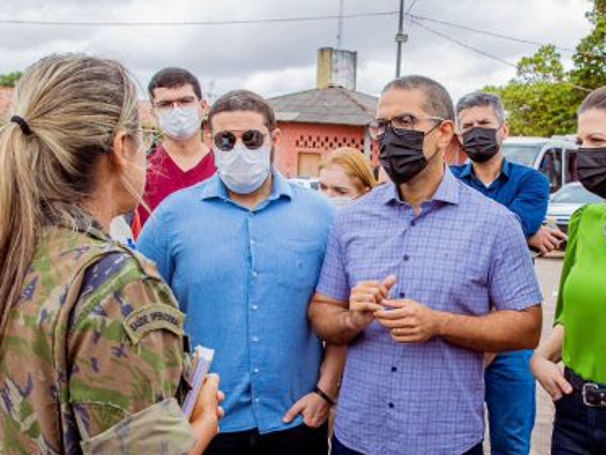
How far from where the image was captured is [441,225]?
2.74 meters

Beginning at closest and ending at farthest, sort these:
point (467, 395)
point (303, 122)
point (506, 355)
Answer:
point (467, 395) → point (506, 355) → point (303, 122)

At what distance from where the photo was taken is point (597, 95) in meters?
2.91

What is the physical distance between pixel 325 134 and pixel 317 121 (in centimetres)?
68

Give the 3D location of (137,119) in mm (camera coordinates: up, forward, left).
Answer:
(249, 1973, 379)

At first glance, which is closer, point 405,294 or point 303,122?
point 405,294

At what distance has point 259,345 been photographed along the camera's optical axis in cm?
290

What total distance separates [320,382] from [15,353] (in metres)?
1.49

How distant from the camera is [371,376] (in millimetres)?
2709

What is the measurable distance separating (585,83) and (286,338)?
101ft

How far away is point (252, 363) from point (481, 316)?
2.76ft

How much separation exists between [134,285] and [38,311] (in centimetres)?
19

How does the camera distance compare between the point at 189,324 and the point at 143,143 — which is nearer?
the point at 143,143

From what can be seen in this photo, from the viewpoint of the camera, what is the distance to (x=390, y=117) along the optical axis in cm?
295

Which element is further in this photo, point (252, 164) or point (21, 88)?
point (252, 164)

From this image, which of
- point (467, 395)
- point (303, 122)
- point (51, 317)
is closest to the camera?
point (51, 317)

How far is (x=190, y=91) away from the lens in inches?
168

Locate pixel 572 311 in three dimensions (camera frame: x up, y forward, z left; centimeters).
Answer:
(-28, 259, -91)

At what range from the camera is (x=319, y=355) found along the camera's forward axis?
10.0ft

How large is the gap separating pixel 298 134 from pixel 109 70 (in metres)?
32.7

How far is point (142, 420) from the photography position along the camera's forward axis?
1.63 metres

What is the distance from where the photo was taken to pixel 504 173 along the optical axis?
4.36 metres

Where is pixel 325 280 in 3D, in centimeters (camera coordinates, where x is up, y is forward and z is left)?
(-19, 293, -9)
